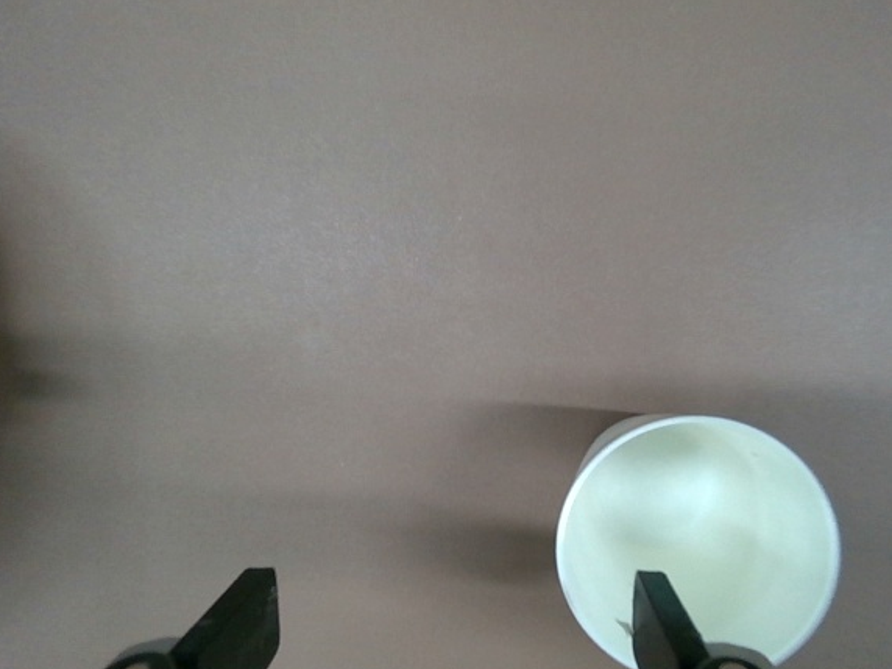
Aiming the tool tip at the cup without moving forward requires 10 centimetres right and 0 centimetres up.
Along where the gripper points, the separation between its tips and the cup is 8 centimetres.
